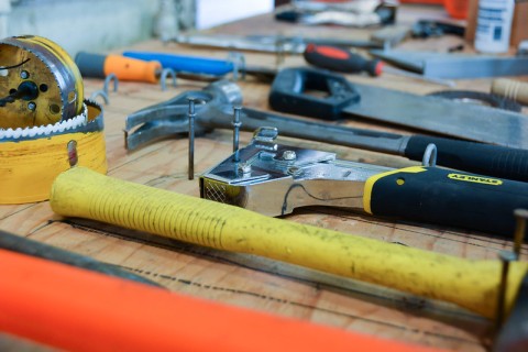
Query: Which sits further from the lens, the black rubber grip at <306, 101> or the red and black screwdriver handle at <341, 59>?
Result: red and black screwdriver handle
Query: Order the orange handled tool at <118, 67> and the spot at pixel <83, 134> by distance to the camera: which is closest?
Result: spot at pixel <83, 134>
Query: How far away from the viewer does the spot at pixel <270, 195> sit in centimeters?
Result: 82.4
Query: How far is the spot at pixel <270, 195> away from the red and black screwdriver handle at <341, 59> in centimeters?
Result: 47.0
